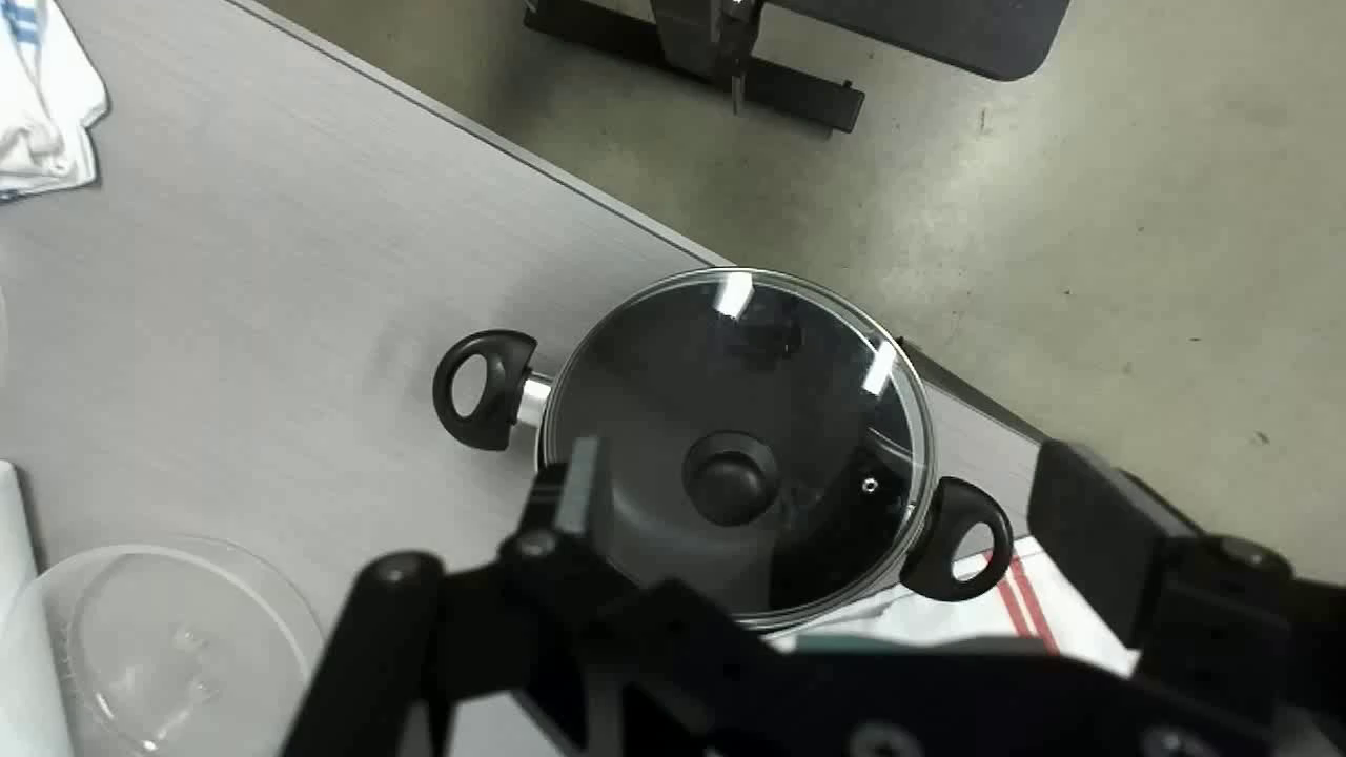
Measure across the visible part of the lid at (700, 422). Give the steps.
Actual size: about 24.5 cm
Endpoints: (564, 369), (924, 511)
Size in pixels = sqrt((924 - 564)^2 + (511 - 369)^2) = 387 px
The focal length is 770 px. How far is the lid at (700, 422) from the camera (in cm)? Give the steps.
Distance = focal length * actual size / size in pixels = 770 * 24.5 / 387 = 48.7 cm
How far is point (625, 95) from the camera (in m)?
1.419
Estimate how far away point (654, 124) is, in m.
1.424
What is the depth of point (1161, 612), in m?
0.095
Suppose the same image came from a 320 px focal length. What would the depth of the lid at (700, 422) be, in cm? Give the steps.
Distance = focal length * actual size / size in pixels = 320 * 24.5 / 387 = 20.3 cm
